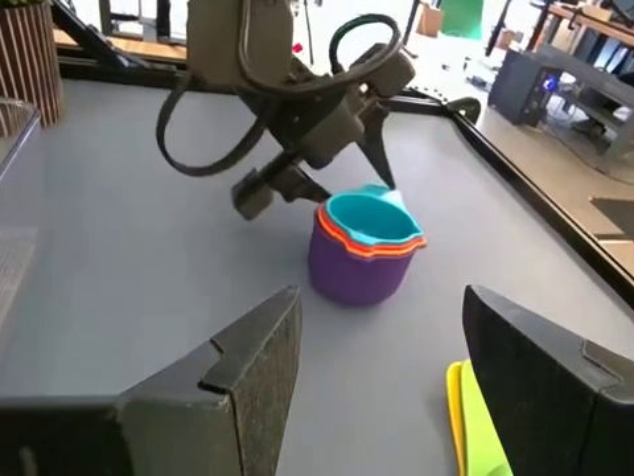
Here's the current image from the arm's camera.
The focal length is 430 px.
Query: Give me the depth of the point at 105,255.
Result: Approx. 13.2in.
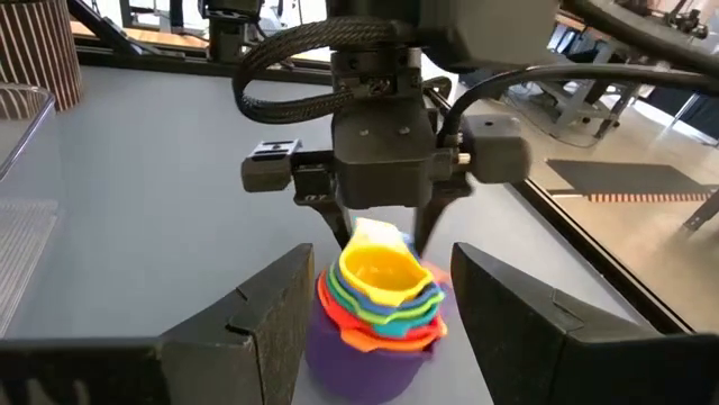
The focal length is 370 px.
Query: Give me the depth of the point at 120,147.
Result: Approx. 15.3in.
